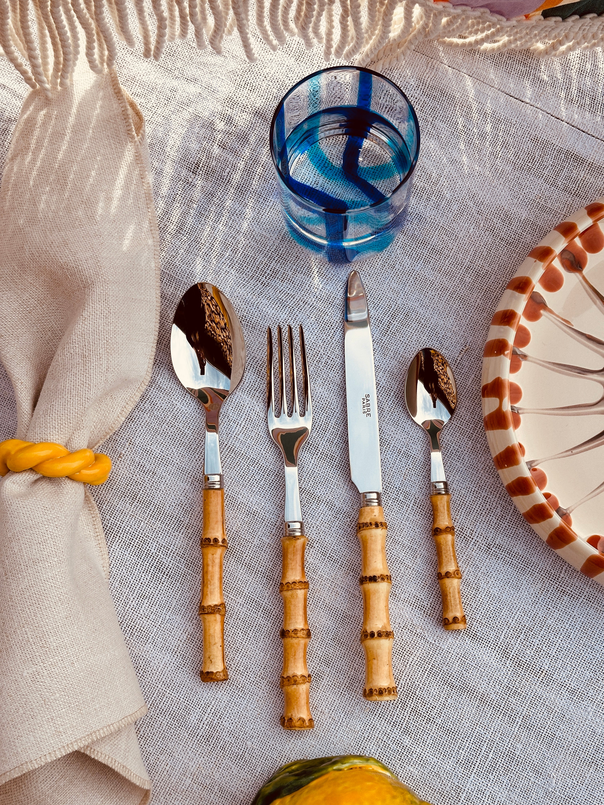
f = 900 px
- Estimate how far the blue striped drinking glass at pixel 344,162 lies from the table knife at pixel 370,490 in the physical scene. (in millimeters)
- approx. 180 mm
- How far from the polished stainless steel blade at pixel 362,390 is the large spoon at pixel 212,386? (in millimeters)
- approx. 82 mm
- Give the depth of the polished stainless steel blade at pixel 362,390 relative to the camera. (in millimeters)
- approx. 493 mm
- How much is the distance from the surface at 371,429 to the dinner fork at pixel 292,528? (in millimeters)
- approx. 69 mm
